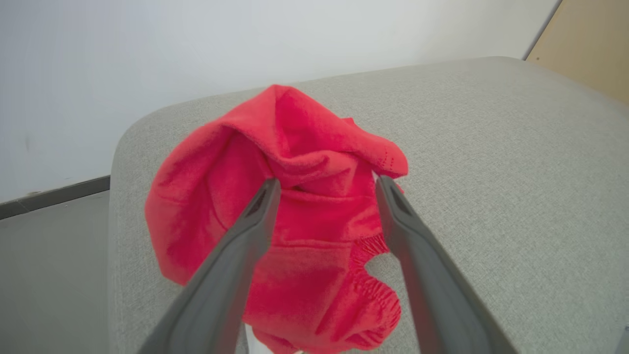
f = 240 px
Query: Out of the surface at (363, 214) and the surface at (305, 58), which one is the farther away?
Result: The surface at (305, 58)
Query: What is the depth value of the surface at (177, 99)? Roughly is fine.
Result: 573 mm
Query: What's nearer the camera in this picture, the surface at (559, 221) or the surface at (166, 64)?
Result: The surface at (559, 221)
